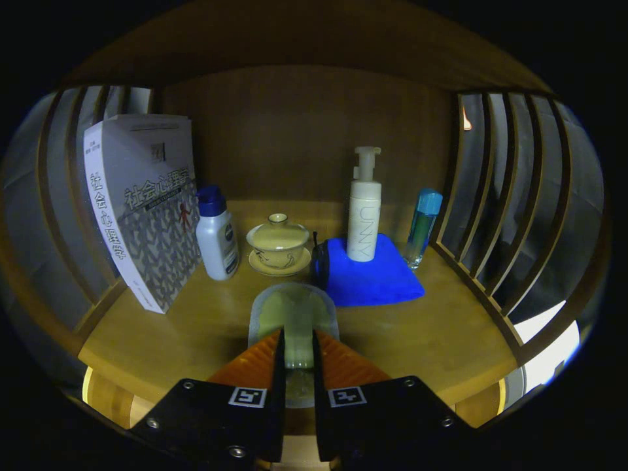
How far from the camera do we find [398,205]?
360 millimetres

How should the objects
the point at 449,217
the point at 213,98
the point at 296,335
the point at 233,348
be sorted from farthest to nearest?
the point at 449,217, the point at 213,98, the point at 233,348, the point at 296,335

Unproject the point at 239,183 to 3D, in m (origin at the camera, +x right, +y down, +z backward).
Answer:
(-0.121, -0.099, -0.328)

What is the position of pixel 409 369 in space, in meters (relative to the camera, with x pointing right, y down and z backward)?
(0.098, 0.150, -0.156)

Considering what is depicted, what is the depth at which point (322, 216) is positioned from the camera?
364 mm

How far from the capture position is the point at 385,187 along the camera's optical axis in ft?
1.127

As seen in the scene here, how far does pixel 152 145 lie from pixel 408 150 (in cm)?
36.7

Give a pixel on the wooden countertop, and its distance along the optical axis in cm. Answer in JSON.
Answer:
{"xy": [436, 333], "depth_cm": 19.6}

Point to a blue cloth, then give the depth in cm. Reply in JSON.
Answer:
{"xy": [373, 281], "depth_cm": 26.1}

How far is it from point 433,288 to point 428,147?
26.6cm

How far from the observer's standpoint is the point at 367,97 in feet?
0.859

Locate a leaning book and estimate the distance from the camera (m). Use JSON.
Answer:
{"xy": [148, 209], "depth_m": 0.177}

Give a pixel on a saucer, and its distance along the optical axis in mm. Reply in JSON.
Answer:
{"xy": [277, 272], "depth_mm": 274}

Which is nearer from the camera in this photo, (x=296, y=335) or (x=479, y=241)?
(x=296, y=335)

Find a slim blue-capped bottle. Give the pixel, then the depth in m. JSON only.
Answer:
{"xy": [422, 229], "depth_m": 0.279}

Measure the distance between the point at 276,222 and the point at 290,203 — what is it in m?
0.092

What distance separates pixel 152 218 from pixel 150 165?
0.222ft

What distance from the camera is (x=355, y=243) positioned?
30.1 cm

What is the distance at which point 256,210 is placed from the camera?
0.353m

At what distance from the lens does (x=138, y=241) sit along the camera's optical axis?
163 millimetres

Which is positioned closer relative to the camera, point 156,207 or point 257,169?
point 156,207

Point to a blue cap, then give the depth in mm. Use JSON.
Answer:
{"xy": [210, 203], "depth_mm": 221}

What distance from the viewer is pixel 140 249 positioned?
0.166m
